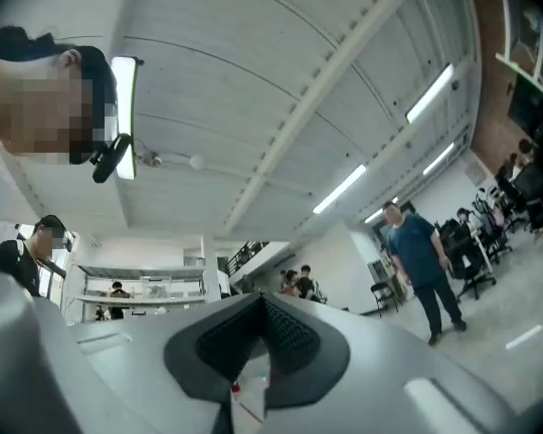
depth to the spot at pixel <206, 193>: 2.29 m
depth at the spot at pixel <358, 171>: 2.17 m
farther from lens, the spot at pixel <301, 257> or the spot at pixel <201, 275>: the spot at pixel <301, 257>
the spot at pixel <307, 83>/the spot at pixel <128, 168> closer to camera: the spot at pixel <128, 168>
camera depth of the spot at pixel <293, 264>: 5.40 m
